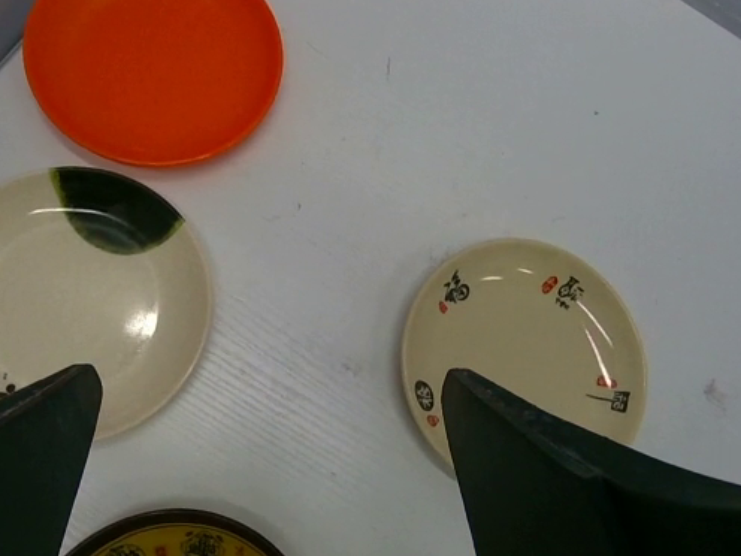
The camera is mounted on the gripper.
Suppose two copies of the orange plate at (154, 44) slid sideways at the same speed in opposite directions. Which way, right or left, is the one that exits the photo first going?
Left.

Which way should the cream plate at (70, 265) slide to get closer to the centre of the photo, left or right?
Right.

